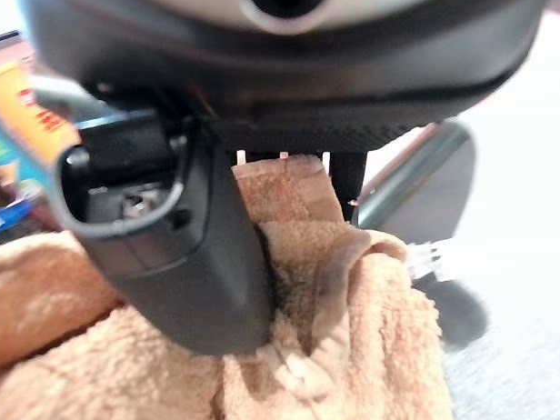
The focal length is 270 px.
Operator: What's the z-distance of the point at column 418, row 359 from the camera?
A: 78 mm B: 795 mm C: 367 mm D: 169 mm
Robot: A: 78 mm
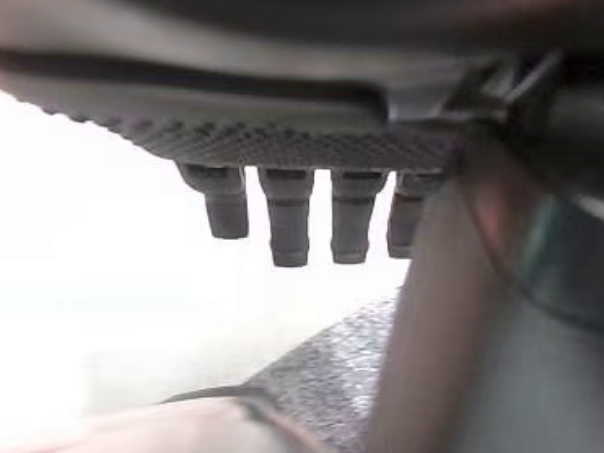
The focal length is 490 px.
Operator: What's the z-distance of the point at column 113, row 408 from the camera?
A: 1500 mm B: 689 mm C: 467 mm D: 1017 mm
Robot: C: 467 mm
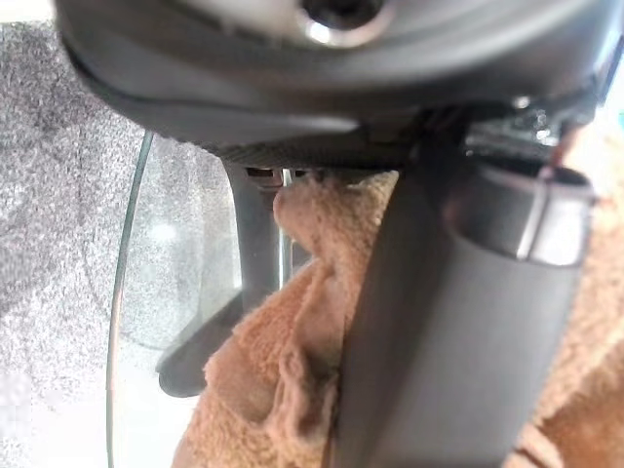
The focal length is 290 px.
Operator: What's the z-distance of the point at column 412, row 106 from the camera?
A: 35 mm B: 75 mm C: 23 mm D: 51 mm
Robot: D: 51 mm
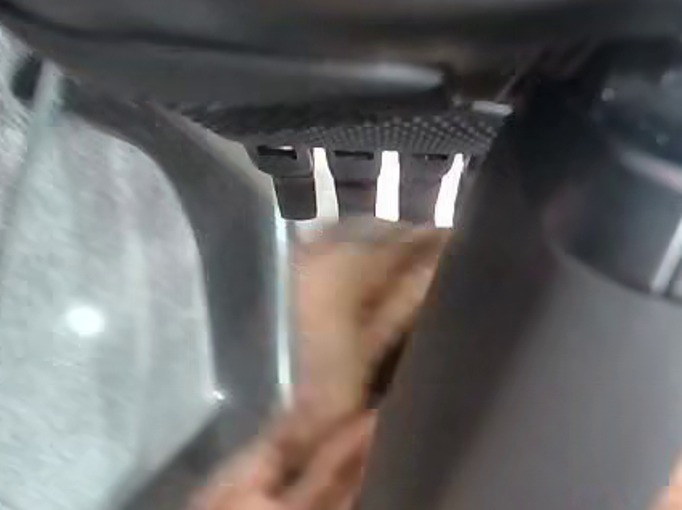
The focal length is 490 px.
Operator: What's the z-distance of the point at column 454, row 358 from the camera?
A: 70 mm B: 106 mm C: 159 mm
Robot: A: 70 mm
